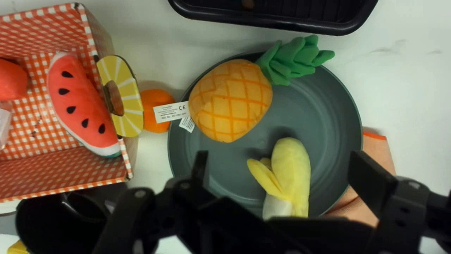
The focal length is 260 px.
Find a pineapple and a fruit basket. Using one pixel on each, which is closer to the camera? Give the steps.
Pineapple: pixel (230, 96), depth ≈ 26.3 cm
Fruit basket: pixel (49, 166), depth ≈ 32.7 cm
Depths: 26.3 < 32.7
Answer: pineapple
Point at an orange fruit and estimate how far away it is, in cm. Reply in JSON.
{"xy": [155, 97], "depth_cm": 31.6}
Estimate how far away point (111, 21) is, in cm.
32.7
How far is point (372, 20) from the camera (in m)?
0.327
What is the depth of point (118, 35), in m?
0.332
